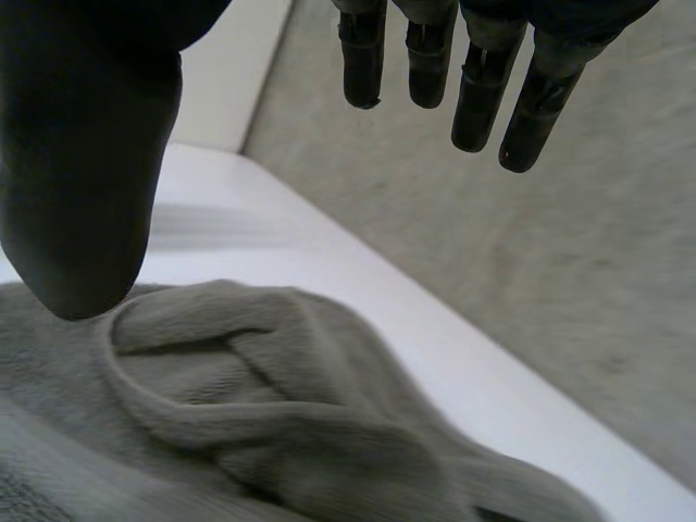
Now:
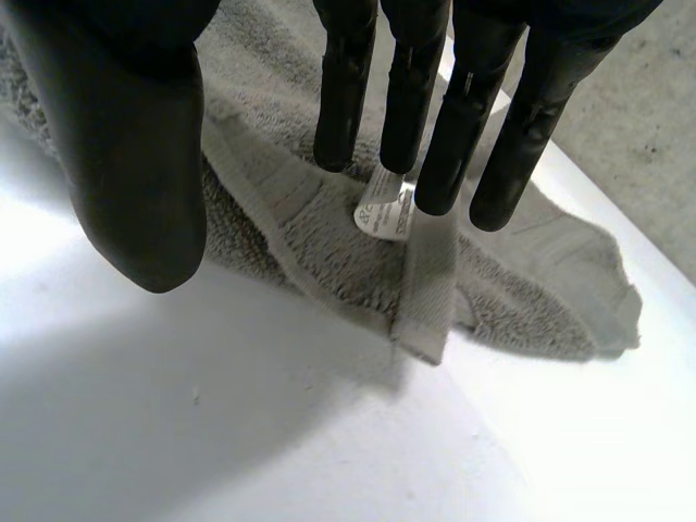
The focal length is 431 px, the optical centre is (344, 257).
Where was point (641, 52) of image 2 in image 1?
[569, 266]
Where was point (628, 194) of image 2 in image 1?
[608, 408]
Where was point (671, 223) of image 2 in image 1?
[668, 440]
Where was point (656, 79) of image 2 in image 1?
[593, 290]
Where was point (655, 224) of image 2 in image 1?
[651, 442]
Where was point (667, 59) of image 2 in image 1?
[596, 271]
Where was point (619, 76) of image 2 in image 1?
[556, 289]
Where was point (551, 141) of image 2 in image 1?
[511, 358]
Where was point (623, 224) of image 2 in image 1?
[616, 451]
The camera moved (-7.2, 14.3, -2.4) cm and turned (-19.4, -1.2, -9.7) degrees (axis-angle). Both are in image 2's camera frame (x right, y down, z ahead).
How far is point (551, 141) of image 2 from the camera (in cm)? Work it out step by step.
In image 1: (511, 358)
Lens distortion: small
Corrected for the turn = (511, 358) rotated by (19.4, 1.2, 9.7) degrees = (509, 238)
Disparity in y = 238 − 141 = 97 px
Pixels from centre = 238 − 257 = -19 px
Depth = (focal length × move down − pixels from centre × move ahead) / disparity = (431 × 14.3 − (-19) × (-2.4)) / 97 = (6163.3 − 45.6) / 97 = 6117.7 / 97 = 63.1 cm
